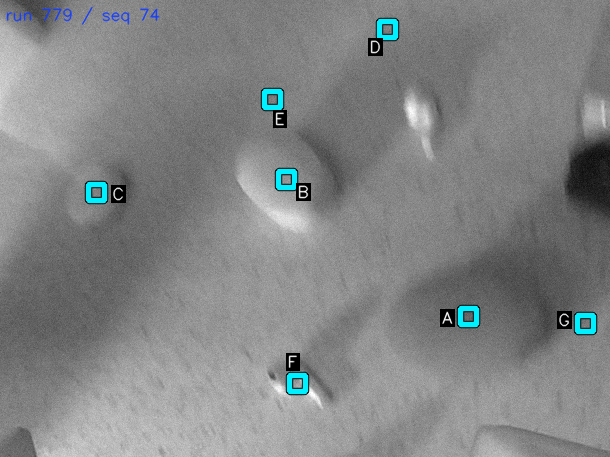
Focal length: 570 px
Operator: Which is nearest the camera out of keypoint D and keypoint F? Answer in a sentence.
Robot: In the comparison between keypoint D and keypoint F, the closer to the camera is keypoint F.
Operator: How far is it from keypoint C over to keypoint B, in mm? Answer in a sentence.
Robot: The distance from keypoint C to keypoint B is 163 millimeters.
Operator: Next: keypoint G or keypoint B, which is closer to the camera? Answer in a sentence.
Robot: Keypoint G and keypoint B differ in depth, and the closer of them is keypoint G.
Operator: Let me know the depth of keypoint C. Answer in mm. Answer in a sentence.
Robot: Keypoint C lies at roughly 387 millimeters from the camera.
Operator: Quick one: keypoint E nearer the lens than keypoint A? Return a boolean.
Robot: False
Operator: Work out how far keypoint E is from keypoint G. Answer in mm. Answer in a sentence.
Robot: The segment joining keypoint E and keypoint G has a length of 217 millimeters.
